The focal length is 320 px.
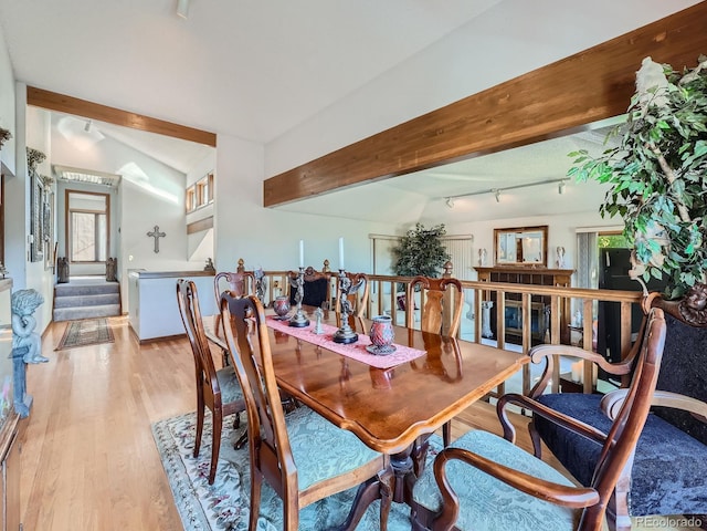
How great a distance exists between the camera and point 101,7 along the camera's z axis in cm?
241

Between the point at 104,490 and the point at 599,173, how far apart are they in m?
2.86

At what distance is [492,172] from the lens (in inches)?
186

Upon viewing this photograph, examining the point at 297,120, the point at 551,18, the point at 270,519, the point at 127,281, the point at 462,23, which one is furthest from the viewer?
the point at 127,281

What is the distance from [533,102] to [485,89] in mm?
380

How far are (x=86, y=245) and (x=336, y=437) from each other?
1240 centimetres

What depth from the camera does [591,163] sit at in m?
1.44

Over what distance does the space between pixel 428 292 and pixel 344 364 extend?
940mm

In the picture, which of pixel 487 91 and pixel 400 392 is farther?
pixel 487 91

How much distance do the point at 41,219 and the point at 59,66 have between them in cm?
236

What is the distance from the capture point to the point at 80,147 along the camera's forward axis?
6.05 m

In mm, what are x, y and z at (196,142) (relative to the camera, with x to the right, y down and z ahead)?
(-2210, -1729, 4496)

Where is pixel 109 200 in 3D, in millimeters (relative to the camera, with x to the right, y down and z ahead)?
(-5995, -1591, 7883)

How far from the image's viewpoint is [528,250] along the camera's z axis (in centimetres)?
609

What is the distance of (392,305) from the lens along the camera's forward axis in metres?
3.30

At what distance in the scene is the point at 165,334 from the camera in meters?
4.48

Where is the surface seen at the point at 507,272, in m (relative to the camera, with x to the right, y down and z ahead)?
(3.06, 0.14, 6.35)

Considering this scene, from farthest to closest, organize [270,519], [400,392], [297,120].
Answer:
[297,120] > [270,519] > [400,392]

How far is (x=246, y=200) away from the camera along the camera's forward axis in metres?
4.82

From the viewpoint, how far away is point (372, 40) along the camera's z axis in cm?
265

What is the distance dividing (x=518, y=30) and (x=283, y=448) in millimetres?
2703

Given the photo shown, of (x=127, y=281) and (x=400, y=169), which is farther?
(x=127, y=281)
